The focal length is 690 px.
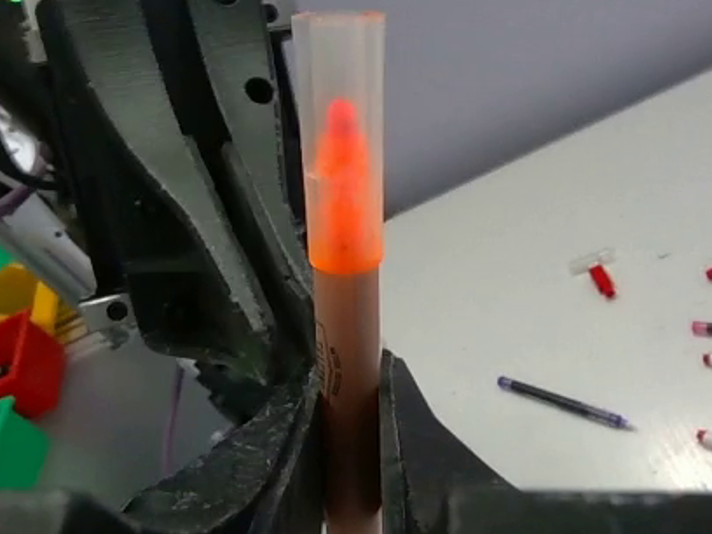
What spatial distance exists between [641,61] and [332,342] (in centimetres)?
77.9

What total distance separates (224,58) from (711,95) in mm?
686

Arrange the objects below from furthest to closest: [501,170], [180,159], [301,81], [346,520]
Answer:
[501,170] → [180,159] → [346,520] → [301,81]

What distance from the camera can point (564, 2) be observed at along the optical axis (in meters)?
0.724

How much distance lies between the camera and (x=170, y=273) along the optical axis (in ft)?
0.631

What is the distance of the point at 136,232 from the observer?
0.633 ft

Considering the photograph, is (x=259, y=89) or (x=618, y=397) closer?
(x=259, y=89)

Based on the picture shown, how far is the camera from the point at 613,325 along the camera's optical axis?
1.918ft

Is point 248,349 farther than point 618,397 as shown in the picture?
No

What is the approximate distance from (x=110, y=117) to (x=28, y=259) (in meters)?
0.698

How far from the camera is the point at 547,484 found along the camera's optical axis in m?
0.517

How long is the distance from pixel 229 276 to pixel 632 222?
0.584 m

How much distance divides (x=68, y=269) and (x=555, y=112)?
1.976 ft

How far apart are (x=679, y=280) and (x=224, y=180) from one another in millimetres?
518

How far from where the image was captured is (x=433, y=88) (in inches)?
30.25

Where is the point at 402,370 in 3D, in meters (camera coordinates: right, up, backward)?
(0.009, -0.019, -0.128)

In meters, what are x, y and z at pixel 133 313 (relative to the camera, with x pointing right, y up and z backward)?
(-0.067, -0.014, -0.208)

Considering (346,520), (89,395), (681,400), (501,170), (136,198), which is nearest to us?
(346,520)

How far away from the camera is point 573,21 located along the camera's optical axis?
738mm

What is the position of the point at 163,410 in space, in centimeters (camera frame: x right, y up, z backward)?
(-21.6, -16.2, -77.2)

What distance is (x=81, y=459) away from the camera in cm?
78.0

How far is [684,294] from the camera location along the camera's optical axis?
0.573 meters
